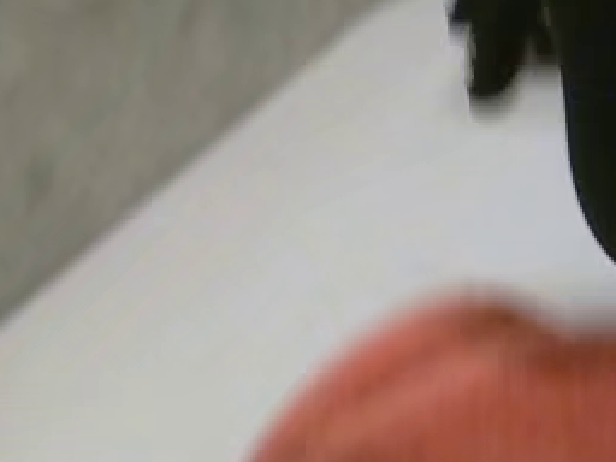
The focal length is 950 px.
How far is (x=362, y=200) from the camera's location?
573 mm

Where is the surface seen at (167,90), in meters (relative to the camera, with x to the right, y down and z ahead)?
(-0.119, -0.119, 0.788)

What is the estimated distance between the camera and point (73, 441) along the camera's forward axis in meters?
0.478

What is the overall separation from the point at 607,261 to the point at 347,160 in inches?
9.98

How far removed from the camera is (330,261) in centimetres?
52.3

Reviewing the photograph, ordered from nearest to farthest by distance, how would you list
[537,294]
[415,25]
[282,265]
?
[537,294]
[282,265]
[415,25]

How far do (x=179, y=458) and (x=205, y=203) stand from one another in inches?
11.88

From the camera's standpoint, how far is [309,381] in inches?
17.04

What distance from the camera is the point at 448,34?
0.768 meters

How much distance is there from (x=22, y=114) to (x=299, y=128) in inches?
8.45

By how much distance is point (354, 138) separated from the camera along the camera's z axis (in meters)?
0.669

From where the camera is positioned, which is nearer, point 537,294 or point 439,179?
point 537,294

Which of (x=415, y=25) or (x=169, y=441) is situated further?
(x=415, y=25)

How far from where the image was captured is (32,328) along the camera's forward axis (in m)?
0.645

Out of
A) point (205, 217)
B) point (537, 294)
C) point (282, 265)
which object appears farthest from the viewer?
point (205, 217)

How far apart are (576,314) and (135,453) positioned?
0.205 meters

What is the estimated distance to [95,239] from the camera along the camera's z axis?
0.739 metres

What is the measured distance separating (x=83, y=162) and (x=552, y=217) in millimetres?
399

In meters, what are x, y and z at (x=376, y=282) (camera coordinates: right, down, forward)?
(0.032, 0.025, 0.482)

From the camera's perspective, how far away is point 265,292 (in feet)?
1.725

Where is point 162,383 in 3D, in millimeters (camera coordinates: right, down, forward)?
(-76, 79, 489)

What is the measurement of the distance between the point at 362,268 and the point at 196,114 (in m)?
0.353
